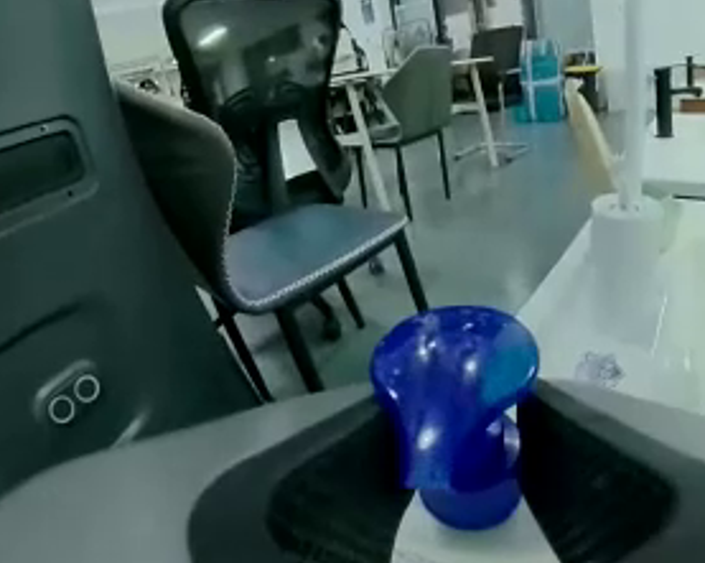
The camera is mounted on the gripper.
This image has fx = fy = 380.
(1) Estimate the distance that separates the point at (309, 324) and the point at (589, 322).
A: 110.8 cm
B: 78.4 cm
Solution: A: 110.8 cm
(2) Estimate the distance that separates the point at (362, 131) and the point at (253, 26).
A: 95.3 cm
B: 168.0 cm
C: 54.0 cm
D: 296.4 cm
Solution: A: 95.3 cm
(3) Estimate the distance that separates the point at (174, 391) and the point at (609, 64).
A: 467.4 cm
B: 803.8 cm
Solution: A: 467.4 cm
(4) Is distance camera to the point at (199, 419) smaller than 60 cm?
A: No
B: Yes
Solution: B: Yes
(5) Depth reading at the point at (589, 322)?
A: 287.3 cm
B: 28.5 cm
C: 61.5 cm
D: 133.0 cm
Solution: B: 28.5 cm
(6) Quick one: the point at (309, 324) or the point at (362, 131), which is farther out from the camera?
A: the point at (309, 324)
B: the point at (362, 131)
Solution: B: the point at (362, 131)
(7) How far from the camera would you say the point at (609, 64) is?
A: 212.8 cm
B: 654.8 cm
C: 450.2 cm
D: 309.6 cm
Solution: D: 309.6 cm
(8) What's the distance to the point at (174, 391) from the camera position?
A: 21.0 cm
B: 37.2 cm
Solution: B: 37.2 cm
